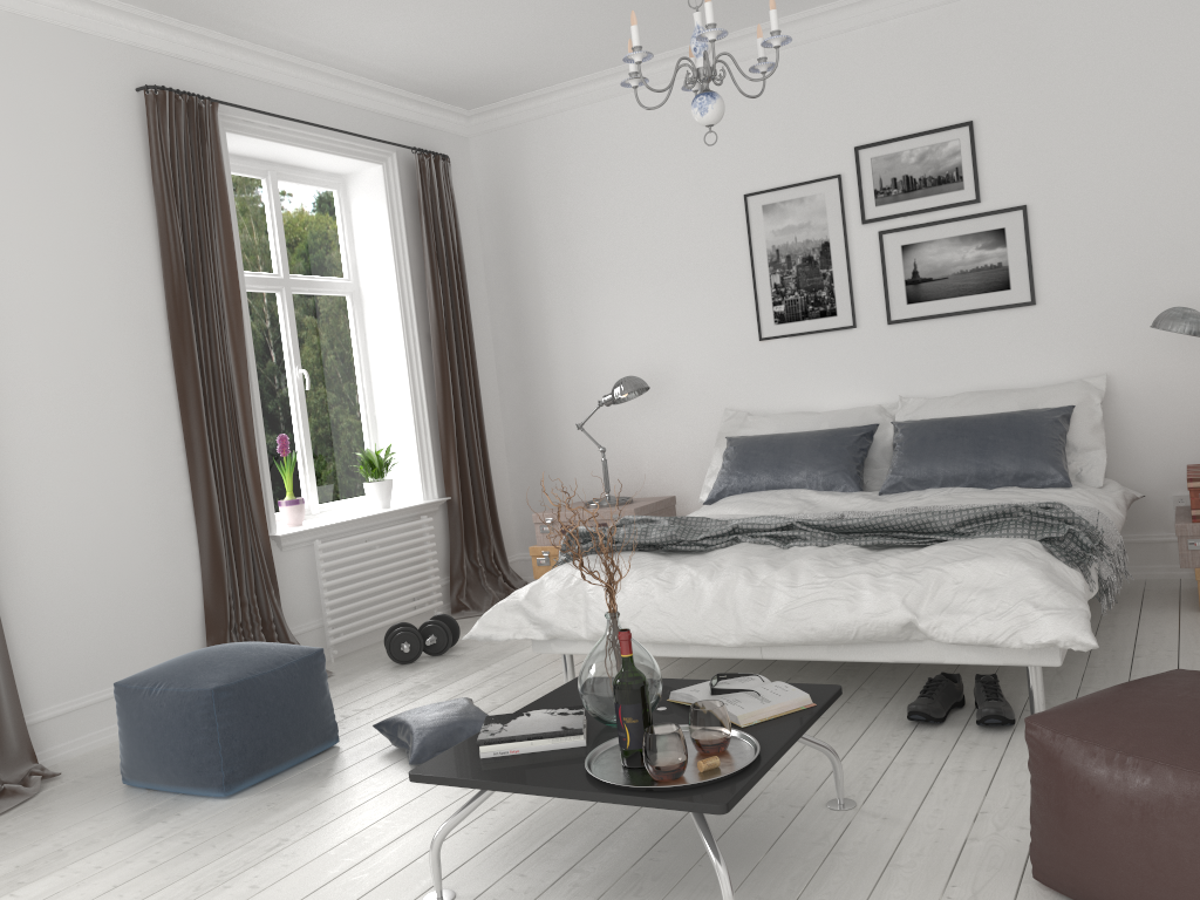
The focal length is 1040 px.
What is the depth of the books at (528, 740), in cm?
258.4
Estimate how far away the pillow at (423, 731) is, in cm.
362.4
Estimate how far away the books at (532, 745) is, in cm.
258.4
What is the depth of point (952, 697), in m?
3.236
